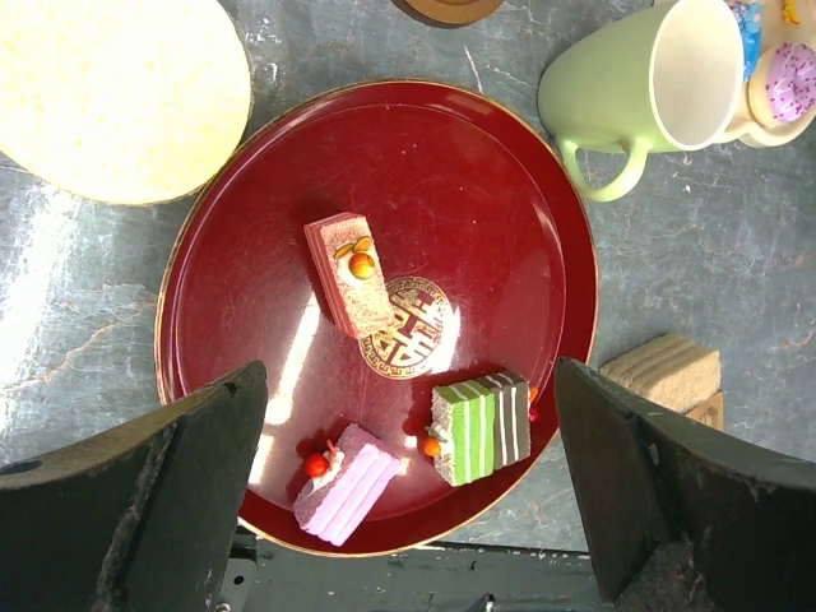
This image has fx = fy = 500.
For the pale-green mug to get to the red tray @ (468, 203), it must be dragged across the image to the left.
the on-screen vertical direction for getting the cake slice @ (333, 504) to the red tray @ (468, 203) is up
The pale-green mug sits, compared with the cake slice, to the right in the photo.
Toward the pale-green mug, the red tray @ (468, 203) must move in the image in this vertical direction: up.
